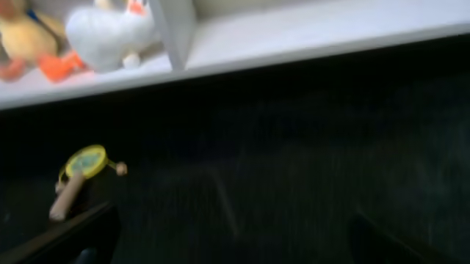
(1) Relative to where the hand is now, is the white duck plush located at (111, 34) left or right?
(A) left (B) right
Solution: A
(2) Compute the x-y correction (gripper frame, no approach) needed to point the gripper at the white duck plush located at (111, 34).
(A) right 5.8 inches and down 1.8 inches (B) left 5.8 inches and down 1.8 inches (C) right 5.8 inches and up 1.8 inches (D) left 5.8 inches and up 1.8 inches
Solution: D
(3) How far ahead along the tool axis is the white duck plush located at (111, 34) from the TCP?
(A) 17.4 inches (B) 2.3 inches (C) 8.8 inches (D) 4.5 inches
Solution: C
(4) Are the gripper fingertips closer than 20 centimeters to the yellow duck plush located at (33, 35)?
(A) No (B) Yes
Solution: A
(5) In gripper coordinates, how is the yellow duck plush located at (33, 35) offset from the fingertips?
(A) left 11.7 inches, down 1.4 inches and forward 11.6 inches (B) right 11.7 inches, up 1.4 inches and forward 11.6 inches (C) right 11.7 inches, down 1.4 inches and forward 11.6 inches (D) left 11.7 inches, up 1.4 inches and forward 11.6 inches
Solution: D
